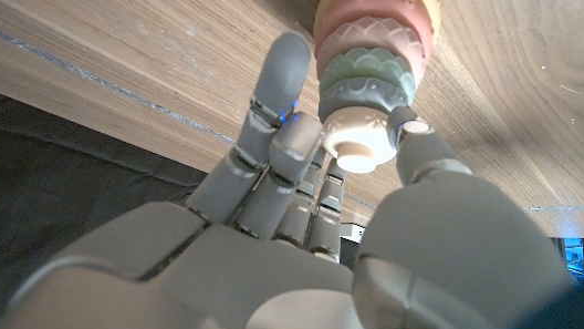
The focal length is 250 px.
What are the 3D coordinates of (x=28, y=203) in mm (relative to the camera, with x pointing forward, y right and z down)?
(489, -489, 69)

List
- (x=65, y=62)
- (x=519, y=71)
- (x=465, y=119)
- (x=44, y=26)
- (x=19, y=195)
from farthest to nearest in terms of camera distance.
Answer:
(x=19, y=195), (x=65, y=62), (x=44, y=26), (x=465, y=119), (x=519, y=71)

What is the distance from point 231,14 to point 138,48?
136 mm

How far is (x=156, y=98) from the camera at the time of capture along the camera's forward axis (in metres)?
0.385

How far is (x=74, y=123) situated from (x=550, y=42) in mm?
742

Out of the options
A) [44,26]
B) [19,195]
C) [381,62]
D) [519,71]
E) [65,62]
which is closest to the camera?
[381,62]

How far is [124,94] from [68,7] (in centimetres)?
14.3

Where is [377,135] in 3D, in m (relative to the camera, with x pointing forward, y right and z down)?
(0.130, 0.046, -0.014)

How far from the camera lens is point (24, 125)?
51.1 cm

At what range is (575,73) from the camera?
19.1 centimetres

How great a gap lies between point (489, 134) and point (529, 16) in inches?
5.75

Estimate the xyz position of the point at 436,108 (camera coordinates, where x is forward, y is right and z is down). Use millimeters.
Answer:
(262, 157, -56)

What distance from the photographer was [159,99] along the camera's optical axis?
0.385 metres

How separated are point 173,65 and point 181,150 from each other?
28.4cm

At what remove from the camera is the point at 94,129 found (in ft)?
1.836

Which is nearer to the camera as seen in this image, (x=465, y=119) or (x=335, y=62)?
(x=335, y=62)

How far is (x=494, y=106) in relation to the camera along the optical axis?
0.790ft

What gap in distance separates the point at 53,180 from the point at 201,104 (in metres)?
0.383

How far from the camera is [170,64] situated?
1.011 ft

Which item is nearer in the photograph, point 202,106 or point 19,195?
point 202,106

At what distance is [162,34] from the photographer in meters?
0.269

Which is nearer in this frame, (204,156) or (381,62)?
(381,62)

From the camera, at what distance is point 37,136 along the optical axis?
51.7cm
